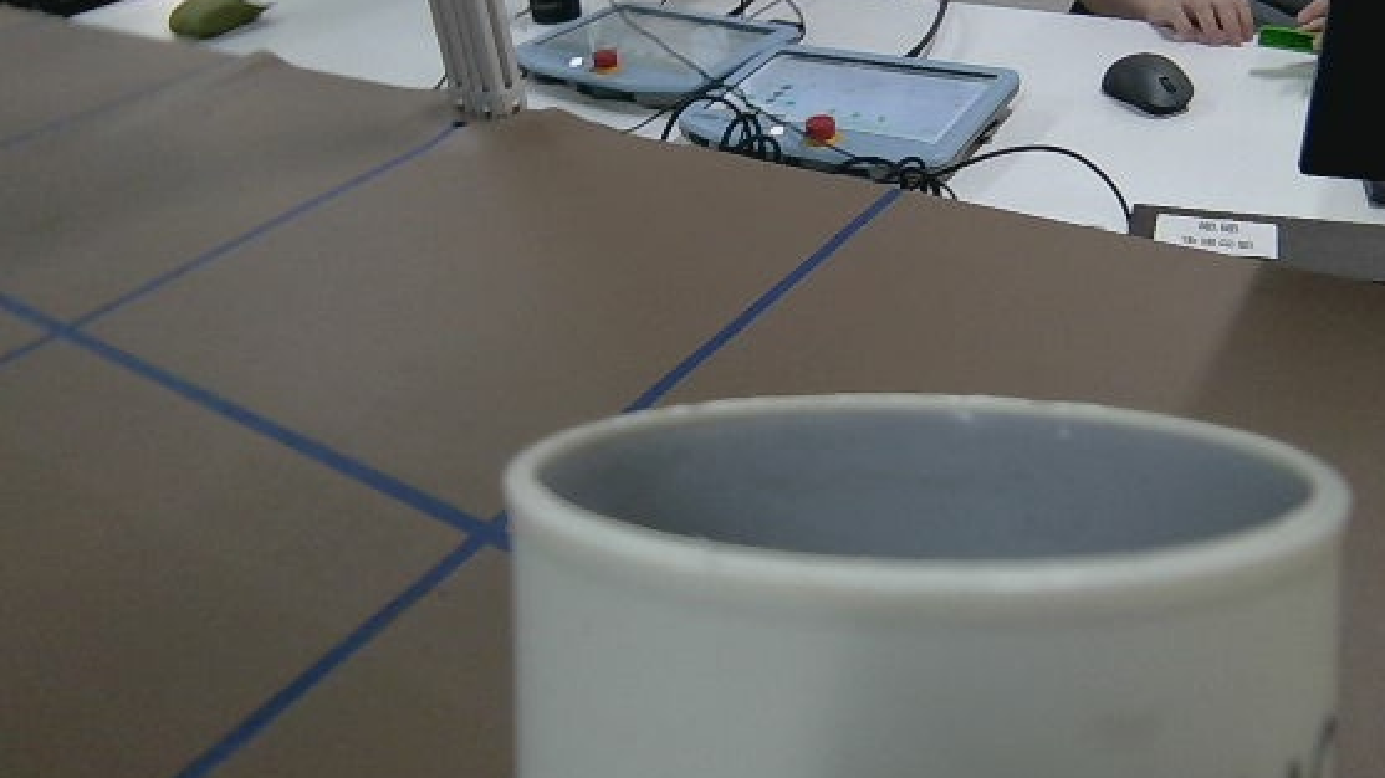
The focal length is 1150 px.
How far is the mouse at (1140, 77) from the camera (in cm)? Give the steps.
Physical size ≈ 9.4 cm
Edges: (1112, 63), (1190, 102)
Size in the image = sqrt((1190 - 1112)^2 + (102 - 63)^2) = 87 px
Distance = focal length * physical size / size in the image = 1150 * 9.4 / 87 = 124.3 cm
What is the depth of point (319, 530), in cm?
55.6
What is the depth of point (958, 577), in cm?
9.5
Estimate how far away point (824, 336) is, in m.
0.67
